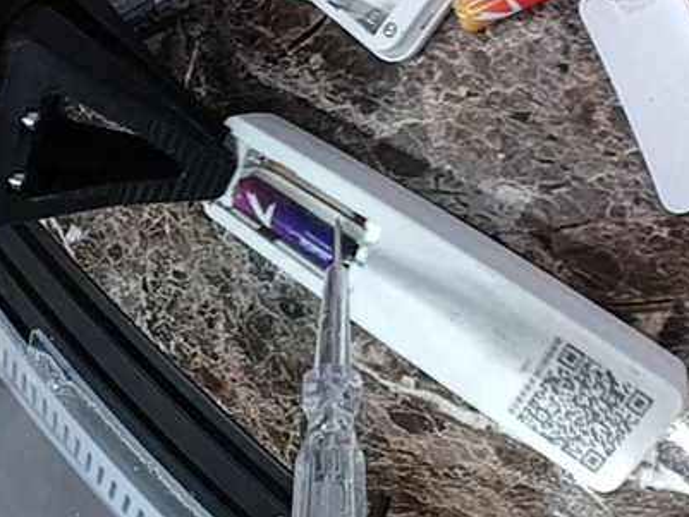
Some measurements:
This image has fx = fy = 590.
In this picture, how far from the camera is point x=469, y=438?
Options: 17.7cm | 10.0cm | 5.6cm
17.7cm
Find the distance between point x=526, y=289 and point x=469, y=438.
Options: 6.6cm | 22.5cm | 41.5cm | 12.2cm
6.6cm
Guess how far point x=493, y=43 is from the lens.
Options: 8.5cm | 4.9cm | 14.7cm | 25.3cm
14.7cm
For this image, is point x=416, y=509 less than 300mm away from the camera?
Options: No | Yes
Yes
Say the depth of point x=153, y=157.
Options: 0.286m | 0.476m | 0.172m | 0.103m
0.172m
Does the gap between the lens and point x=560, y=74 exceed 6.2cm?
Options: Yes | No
Yes
